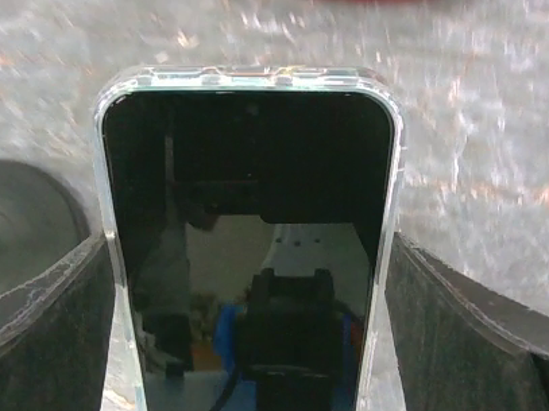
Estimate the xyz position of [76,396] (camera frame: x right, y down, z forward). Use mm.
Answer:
(-40, 39, 107)

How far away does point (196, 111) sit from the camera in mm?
127

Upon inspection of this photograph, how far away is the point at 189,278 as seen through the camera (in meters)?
0.151

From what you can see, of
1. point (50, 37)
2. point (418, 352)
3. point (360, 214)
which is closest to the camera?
point (418, 352)

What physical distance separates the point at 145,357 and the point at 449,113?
241 millimetres

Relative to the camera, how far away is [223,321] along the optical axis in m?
0.160

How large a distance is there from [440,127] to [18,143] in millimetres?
255

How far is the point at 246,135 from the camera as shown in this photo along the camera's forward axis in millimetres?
130

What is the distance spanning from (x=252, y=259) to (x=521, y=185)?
22.7cm

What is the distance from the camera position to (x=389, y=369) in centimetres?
28.6

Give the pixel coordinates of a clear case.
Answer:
(248, 274)

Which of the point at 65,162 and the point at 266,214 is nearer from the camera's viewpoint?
the point at 266,214

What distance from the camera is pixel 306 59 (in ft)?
1.082

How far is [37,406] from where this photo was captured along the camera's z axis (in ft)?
0.291

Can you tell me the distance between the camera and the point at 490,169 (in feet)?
1.040

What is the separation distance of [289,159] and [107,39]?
0.794 feet

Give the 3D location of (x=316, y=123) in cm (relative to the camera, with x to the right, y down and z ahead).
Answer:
(1.0, -2.0, 12.7)

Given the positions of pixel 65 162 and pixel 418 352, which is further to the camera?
pixel 65 162
